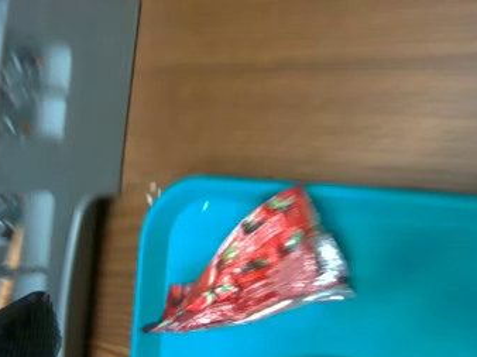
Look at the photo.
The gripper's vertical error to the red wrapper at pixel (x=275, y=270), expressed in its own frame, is 10.0 centimetres down.
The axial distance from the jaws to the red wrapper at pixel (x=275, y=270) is 13.8 centimetres.
